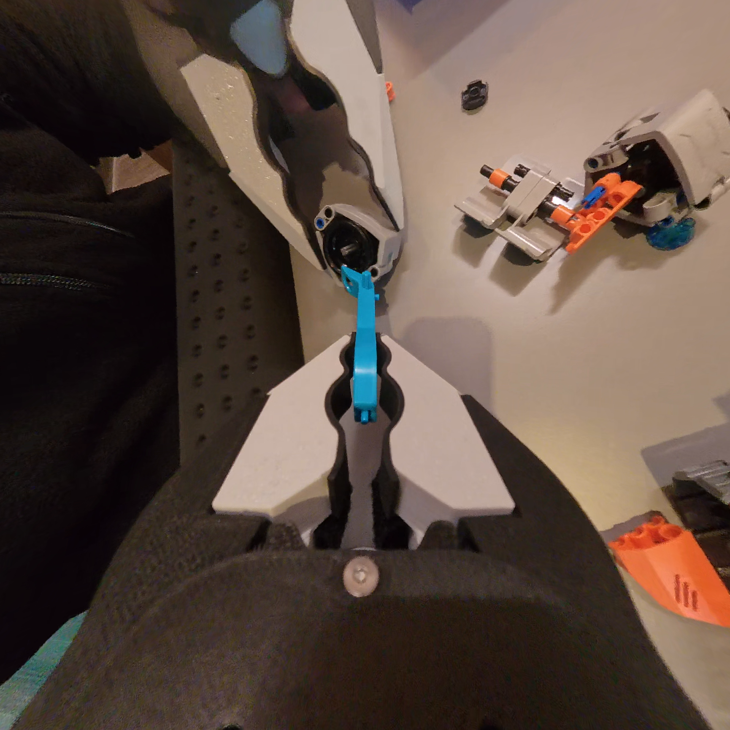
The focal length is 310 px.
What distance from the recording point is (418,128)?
0.204 m

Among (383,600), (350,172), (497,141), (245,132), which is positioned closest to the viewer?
(383,600)

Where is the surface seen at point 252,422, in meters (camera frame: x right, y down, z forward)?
(-0.031, 0.016, 0.084)

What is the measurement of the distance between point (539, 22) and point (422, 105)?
76mm

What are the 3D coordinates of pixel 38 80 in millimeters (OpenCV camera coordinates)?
(-243, -212, 228)

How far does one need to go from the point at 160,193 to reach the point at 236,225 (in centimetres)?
9.6

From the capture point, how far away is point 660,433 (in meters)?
0.132

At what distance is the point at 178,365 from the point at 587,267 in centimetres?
26.3

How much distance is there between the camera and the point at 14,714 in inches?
47.98

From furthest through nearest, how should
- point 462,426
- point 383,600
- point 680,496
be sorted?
1. point 680,496
2. point 462,426
3. point 383,600

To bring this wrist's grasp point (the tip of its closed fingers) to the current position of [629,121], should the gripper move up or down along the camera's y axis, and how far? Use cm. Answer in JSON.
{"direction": "up", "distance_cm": 8.8}

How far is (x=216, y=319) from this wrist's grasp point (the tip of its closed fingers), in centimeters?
12.4

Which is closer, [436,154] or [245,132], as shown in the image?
[245,132]

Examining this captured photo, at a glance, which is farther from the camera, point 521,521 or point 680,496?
point 680,496

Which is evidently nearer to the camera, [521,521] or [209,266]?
[521,521]

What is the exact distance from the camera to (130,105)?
0.845 ft

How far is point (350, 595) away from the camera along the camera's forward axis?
47mm

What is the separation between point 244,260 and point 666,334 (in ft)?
0.792

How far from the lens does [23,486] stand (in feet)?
0.502

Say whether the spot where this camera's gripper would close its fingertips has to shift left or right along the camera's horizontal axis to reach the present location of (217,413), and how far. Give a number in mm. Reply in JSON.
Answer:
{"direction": "left", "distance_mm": 98}

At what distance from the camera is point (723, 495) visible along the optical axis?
0.311ft

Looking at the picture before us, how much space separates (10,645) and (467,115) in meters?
0.388

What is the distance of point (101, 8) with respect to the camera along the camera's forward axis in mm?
218

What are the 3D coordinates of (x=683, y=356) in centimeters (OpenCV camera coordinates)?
(13.9, -0.4, 13.3)

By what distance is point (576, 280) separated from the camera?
15.4 centimetres

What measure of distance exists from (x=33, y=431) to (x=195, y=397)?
0.077m

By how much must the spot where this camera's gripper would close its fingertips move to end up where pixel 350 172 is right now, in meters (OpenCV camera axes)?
(-0.011, -0.123, 0.067)
